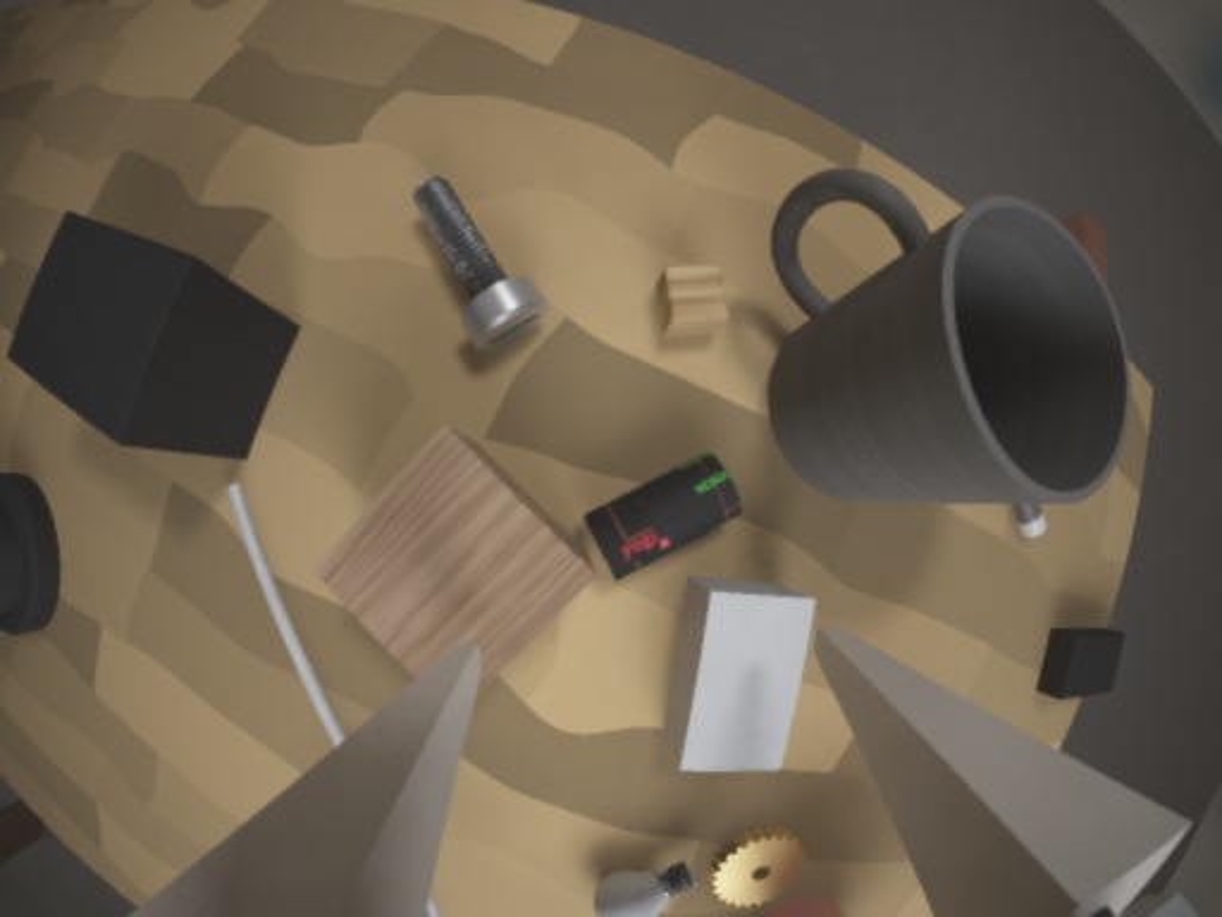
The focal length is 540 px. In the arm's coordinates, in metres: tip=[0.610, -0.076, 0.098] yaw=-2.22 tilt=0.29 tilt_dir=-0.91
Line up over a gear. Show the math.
Gear: at (762, 879)
Going straight down, the gripper lands at: (621, 598)
Offset right in the picture: about 0.059 m
Offset up in the picture: about -0.142 m
Picture right, in the arm's axes = (cos(yaw), sin(yaw)) = (cos(-2.22), sin(-2.22)) = (-0.605, -0.797)
Picture up, in the arm's axes = (-sin(yaw), cos(yaw)) = (0.797, -0.605)
Move = offset right * picture right + offset up * picture up = 0.059 * (-0.605, -0.797) + (-0.142) * (0.797, -0.605) = (-0.149, 0.039) m
Target = tip + move = (0.610, -0.076) + (-0.149, 0.039) = (0.461, -0.037) m
Length of the move = sqrt((-0.149)^2 + 0.039^2) = 0.154 m
Lined up before moving (within 0.02 m)? 0.154 >= 0.02, so no
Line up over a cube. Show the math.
Cube: at (457, 559)
Going straight down, the gripper lands at: (621, 598)
Offset right in the picture: about -0.050 m
Offset up in the picture: about 0.024 m
Picture right, in the arm's axes = (cos(yaw), sin(yaw)) = (cos(-2.22), sin(-2.22)) = (-0.605, -0.797)
Picture up, in the arm's axes = (-sin(yaw), cos(yaw)) = (0.797, -0.605)
Move = offset right * picture right + offset up * picture up = -0.050 * (-0.605, -0.797) + 0.024 * (0.797, -0.605) = (0.049, 0.025) m
Target = tip + move = (0.610, -0.076) + (0.049, 0.025) = (0.659, -0.051) m
Length of the move = sqrt(0.049^2 + 0.025^2) = 0.055 m
Lined up before moving (within 0.02 m)? 0.055 >= 0.02, so no
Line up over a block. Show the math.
Block: at (736, 674)
Going straight down, the gripper lands at: (621, 598)
Offset right in the picture: about 0.033 m
Offset up in the picture: about -0.022 m
Picture right, in the arm's axes = (cos(yaw), sin(yaw)) = (cos(-2.22), sin(-2.22)) = (-0.605, -0.797)
Picture up, in the arm's axes = (-sin(yaw), cos(yaw)) = (0.797, -0.605)
Move = offset right * picture right + offset up * picture up = 0.033 * (-0.605, -0.797) + (-0.022) * (0.797, -0.605) = (-0.037, -0.013) m
Target = tip + move = (0.610, -0.076) + (-0.037, -0.013) = (0.573, -0.089) m
Length of the move = sqrt((-0.037)^2 + (-0.013)^2) = 0.039 m
Lined up before moving (within 0.02 m)? 0.039 >= 0.02, so no
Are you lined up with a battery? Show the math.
Battery: at (664, 514)
Going straight down, the gripper lands at: (621, 598)
Offset right in the picture: about 0.012 m
Offset up in the picture: about 0.032 m
Picture right, in the arm's axes = (cos(yaw), sin(yaw)) = (cos(-2.22), sin(-2.22)) = (-0.605, -0.797)
Picture up, in the arm's axes = (-sin(yaw), cos(yaw)) = (0.797, -0.605)
Move = offset right * picture right + offset up * picture up = 0.012 * (-0.605, -0.797) + 0.032 * (0.797, -0.605) = (0.018, -0.029) m
Target = tip + move = (0.610, -0.076) + (0.018, -0.029) = (0.628, -0.105) m
Length of the move = sqrt(0.018^2 + (-0.029)^2) = 0.034 m
Lined up (within 0.02 m)? 0.034 >= 0.02, so no
